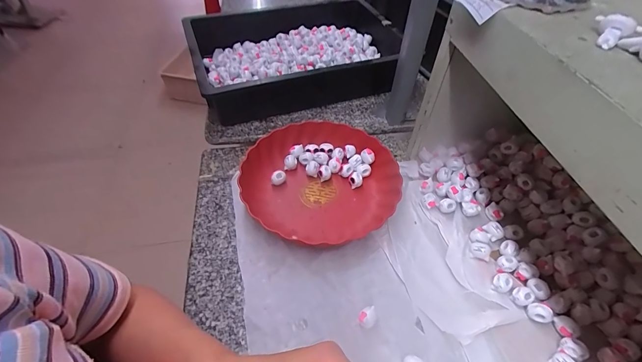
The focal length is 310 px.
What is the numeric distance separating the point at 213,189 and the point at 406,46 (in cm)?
40.5

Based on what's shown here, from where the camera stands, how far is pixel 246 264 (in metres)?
0.436

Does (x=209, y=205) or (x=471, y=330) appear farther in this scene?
(x=209, y=205)

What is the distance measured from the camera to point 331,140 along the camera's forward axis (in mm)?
573

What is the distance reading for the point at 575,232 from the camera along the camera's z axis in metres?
0.434

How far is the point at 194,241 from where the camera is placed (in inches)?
18.11

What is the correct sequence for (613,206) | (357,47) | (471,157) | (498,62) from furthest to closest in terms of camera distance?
(357,47) → (471,157) → (498,62) → (613,206)

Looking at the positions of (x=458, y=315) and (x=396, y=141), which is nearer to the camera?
(x=458, y=315)

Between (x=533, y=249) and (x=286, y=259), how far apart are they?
340 millimetres

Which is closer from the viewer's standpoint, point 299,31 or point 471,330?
point 471,330

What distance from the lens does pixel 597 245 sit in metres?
0.410

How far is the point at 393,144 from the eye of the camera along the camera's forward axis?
2.016 ft

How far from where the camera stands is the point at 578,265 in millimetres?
417

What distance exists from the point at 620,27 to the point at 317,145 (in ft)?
1.339

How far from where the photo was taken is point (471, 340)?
0.372 meters

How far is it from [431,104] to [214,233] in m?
0.385

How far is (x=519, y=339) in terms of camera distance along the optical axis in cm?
36.6

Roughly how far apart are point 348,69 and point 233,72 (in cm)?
24.6

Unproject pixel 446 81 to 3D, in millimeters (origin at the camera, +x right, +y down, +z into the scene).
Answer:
(183, -145, 459)

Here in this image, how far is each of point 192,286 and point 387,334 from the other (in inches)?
10.13

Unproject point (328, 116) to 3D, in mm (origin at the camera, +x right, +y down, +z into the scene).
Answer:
(15, -135, 661)

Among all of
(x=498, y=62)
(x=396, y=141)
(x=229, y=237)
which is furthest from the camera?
(x=396, y=141)

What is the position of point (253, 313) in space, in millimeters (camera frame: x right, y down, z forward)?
(-85, 167, 396)
